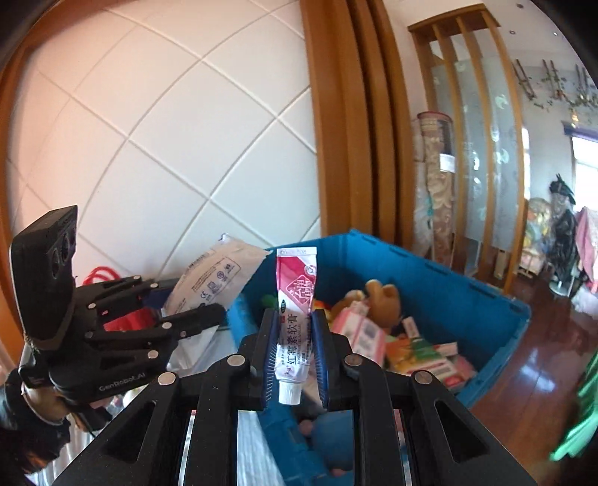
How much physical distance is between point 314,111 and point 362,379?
91.6 centimetres

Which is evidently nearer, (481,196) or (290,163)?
(290,163)

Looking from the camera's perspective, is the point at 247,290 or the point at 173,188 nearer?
the point at 247,290

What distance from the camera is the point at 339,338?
0.321 ft

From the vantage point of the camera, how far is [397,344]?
0.328 meters

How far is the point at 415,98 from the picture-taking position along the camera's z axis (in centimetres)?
100.7

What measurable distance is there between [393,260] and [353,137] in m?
0.540

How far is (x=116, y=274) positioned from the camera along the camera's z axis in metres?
0.602

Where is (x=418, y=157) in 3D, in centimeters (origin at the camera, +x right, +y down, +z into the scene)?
(62.9, -49.7, 97.6)

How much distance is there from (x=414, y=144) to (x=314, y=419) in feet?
3.906

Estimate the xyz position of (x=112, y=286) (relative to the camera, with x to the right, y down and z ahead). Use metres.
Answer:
(-0.157, 0.027, 0.152)

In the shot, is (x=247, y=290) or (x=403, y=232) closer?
(x=247, y=290)

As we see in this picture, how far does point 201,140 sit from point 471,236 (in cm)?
152.9

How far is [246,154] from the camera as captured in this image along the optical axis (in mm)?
801

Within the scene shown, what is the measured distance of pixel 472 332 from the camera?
31.3 centimetres

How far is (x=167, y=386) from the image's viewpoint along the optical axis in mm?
62

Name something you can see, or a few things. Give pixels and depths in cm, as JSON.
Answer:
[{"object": "ointment tube", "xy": [295, 325], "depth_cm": 11.9}]

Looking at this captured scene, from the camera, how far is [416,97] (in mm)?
1014
